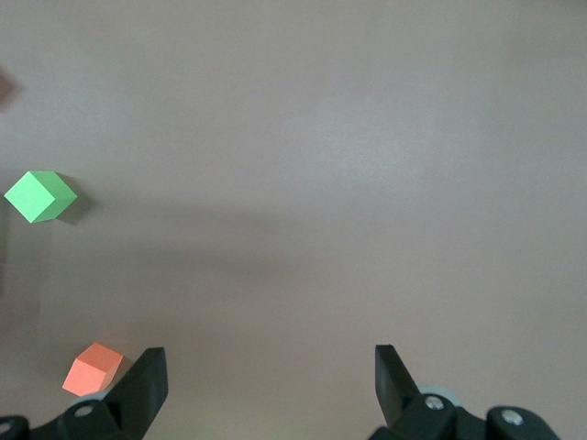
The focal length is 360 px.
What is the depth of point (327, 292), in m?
0.648
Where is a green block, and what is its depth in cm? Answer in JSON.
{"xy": [41, 196], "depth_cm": 57.2}
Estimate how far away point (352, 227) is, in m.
0.629
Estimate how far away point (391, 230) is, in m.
0.628
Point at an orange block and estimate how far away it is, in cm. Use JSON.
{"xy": [93, 371], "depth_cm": 61.5}
